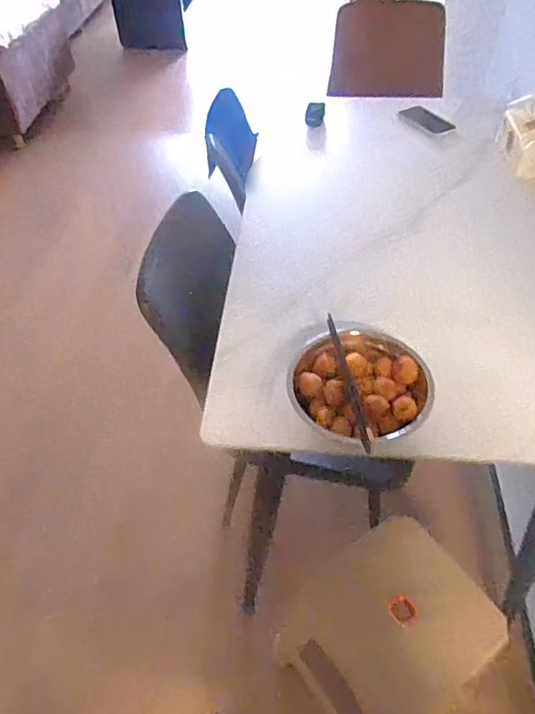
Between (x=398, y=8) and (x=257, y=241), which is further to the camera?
(x=398, y=8)

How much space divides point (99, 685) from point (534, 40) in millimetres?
1983

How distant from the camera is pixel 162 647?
4.553 feet

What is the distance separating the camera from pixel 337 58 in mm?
1730

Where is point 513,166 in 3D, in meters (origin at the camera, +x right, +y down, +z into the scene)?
(0.558, -0.433, 1.195)

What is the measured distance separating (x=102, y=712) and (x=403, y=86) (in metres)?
1.99

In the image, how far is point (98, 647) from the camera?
1.37 m

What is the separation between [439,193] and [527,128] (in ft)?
0.73

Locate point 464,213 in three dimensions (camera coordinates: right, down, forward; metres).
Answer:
(0.455, -0.331, 1.211)

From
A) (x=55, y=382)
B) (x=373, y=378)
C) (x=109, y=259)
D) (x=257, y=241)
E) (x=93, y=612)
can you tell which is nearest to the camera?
(x=373, y=378)

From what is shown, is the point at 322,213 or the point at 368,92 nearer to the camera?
the point at 322,213

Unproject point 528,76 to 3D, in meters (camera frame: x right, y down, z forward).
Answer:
(0.684, -0.735, 1.389)

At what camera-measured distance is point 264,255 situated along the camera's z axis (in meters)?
1.10

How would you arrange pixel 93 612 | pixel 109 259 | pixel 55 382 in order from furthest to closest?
pixel 109 259 > pixel 55 382 > pixel 93 612

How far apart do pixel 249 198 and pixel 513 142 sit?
0.61 metres

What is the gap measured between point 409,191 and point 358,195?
116 millimetres

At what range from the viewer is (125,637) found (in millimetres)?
1388

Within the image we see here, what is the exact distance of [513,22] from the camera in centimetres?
143.2

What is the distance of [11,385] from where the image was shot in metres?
1.91

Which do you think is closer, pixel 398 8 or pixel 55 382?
pixel 398 8

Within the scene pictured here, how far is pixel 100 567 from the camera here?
161.2 centimetres

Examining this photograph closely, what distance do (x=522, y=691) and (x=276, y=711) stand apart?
20.89 inches

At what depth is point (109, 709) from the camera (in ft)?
4.18
